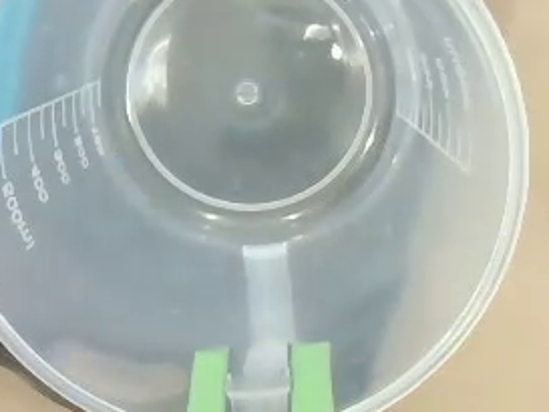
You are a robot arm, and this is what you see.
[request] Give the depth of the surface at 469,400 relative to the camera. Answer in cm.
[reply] 43.7 centimetres
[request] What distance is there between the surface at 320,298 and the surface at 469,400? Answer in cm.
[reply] 32.3 centimetres
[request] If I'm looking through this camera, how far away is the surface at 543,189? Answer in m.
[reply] 0.411 metres
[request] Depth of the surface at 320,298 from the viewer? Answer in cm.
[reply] 15.3 centimetres
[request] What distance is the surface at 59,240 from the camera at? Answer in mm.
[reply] 132 millimetres
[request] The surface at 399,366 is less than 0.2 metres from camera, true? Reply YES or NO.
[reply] YES
